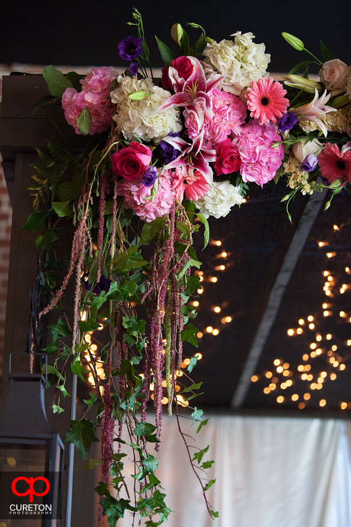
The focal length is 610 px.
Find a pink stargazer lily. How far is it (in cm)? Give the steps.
Position in the image: (191, 87)
Endpoints: (158, 108), (223, 75)
Apparent size = √((223 - 158)² + (108 - 75)²) = 73 px
Real size ≈ 14.5 cm
Distance = focal length × real size / apparent size = 610 × 14.5 / 73 = 121.2 cm
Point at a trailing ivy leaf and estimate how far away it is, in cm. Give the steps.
Position in the image: (81, 435)
Endpoints: (78, 419), (85, 460)
Apparent size = √((85 - 78)² + (460 - 419)²) = 42 px
Real size ≈ 7.9 cm
Distance = focal length × real size / apparent size = 610 × 7.9 / 42 = 114.7 cm
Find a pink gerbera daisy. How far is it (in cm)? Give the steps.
Position in the image: (267, 100)
Endpoints: (262, 78), (273, 122)
Apparent size = √((273 - 262)² + (122 - 78)²) = 45 px
Real size ≈ 9.2 cm
Distance = focal length × real size / apparent size = 610 × 9.2 / 45 = 124.7 cm
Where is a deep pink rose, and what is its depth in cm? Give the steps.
Position in the image: (131, 160)
Endpoints: (114, 172), (150, 149)
Apparent size = √((150 - 114)² + (172 - 149)²) = 43 px
Real size ≈ 8.2 cm
Distance = focal length × real size / apparent size = 610 × 8.2 / 43 = 116.3 cm
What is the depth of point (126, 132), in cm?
119.9
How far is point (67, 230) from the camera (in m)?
1.371
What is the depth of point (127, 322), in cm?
120.9
